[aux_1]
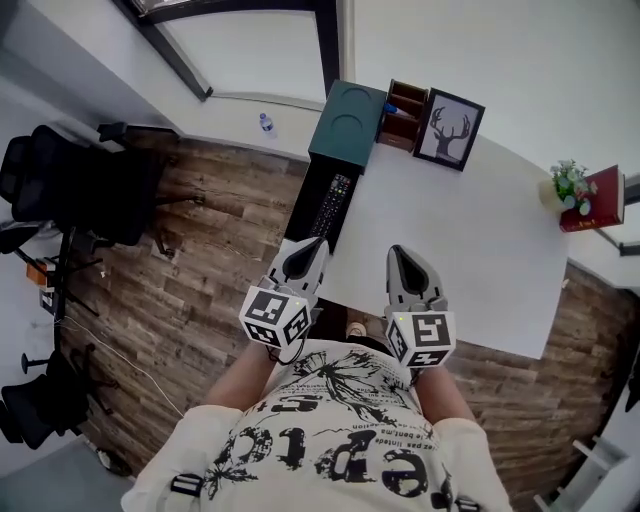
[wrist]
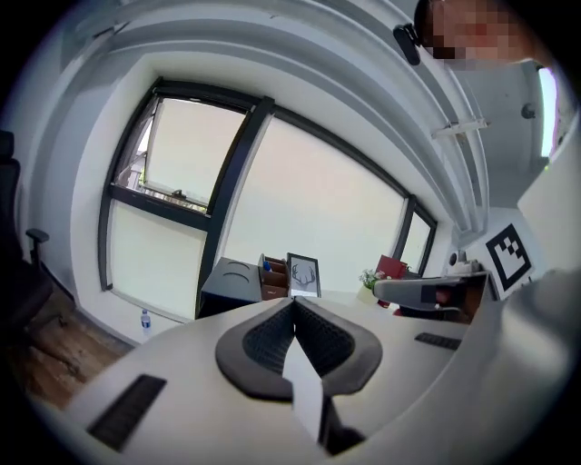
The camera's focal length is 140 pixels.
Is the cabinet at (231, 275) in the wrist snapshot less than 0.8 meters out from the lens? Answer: Yes.
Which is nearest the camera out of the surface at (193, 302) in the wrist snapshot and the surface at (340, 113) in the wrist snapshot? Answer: When the surface at (193, 302) in the wrist snapshot and the surface at (340, 113) in the wrist snapshot are compared by distance to the camera, the closer is the surface at (340, 113) in the wrist snapshot.
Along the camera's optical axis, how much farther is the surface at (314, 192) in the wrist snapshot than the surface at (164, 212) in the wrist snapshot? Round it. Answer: Measured from the camera, the surface at (314, 192) in the wrist snapshot sits behind the surface at (164, 212) in the wrist snapshot by 0.32 meters.
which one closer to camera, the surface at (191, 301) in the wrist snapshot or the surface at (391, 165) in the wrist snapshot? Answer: Of the two, the surface at (191, 301) in the wrist snapshot and the surface at (391, 165) in the wrist snapshot, the one nearest the camera is the surface at (191, 301) in the wrist snapshot.
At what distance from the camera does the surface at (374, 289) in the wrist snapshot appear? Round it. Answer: The camera sees the surface at (374, 289) in the wrist snapshot at a depth of 0.15 meters.
